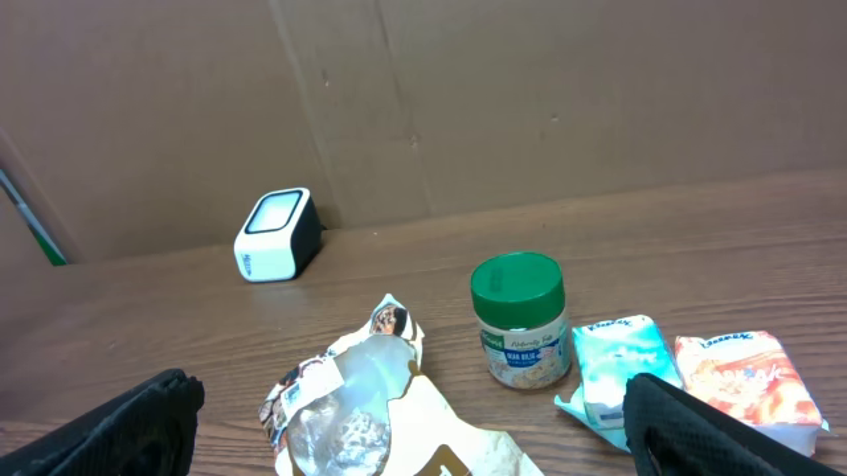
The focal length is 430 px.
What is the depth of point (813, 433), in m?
0.19
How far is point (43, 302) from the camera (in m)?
0.72
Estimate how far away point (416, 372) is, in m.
0.28
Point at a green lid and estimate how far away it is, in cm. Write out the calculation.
Position in the image: (516, 282)
Endpoints: (471, 290), (564, 290)
Apparent size = 564 − 471 = 93 px
Physical size ≈ 6.3 cm
Depth = focal length × physical size / apparent size = 430 × 6.3 / 93 = 29.1 cm
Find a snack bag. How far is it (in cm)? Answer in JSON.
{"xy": [736, 369], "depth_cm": 23.3}
